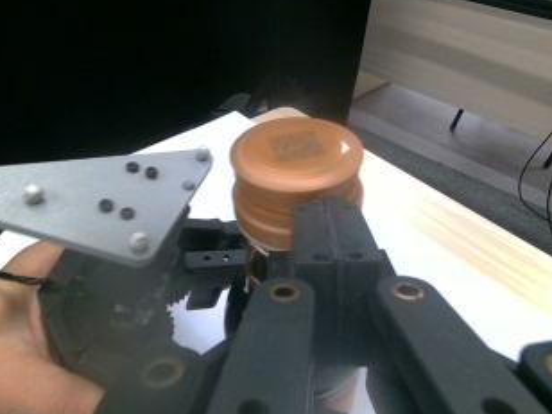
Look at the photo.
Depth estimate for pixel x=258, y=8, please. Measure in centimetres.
Looks like 108.0 centimetres.
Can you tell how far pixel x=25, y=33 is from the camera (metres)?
0.799 metres.
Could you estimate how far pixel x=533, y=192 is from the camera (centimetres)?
147.9 centimetres, roughly.
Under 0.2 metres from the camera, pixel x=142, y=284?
Yes.
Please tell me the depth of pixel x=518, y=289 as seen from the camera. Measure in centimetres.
Maybe 37.7 centimetres.
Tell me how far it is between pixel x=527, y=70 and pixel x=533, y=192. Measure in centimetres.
That's roughly 50.5 centimetres.
